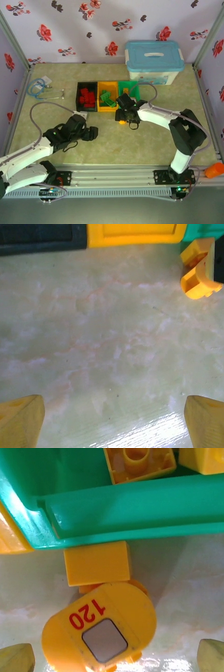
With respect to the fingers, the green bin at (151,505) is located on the right.
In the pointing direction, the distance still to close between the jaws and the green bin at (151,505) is 19mm.
